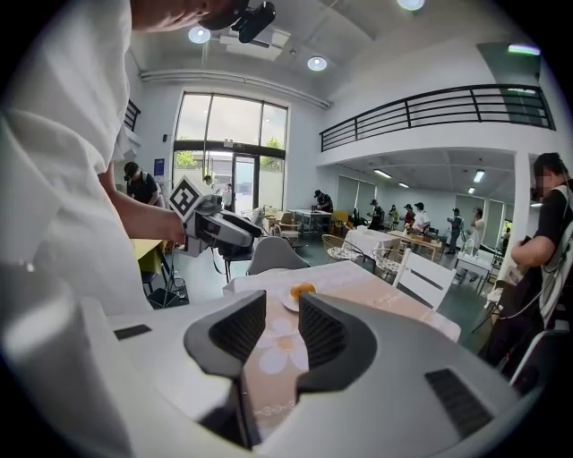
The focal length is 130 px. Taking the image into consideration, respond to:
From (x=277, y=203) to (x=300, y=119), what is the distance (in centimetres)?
310.6

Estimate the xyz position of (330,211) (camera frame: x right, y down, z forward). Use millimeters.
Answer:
(1407, -458, 4110)

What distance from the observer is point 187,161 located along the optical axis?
322.5 cm

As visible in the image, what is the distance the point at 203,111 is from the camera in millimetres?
2906

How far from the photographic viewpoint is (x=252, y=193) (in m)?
4.215

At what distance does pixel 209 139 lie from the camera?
10.671ft

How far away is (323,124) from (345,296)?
570.4 cm

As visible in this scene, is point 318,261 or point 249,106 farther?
point 249,106

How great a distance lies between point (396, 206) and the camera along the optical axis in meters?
5.143

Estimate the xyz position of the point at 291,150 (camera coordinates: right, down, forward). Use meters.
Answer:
(0.178, -2.491, 4.117)

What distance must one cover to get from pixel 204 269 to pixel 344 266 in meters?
2.127

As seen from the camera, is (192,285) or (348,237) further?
(348,237)

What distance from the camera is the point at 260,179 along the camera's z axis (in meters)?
4.206

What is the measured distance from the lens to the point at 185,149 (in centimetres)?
303.2

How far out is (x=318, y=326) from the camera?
7.8cm

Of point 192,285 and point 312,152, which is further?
point 312,152

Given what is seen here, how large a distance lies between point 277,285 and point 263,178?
4165 mm

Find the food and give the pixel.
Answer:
[303, 289]
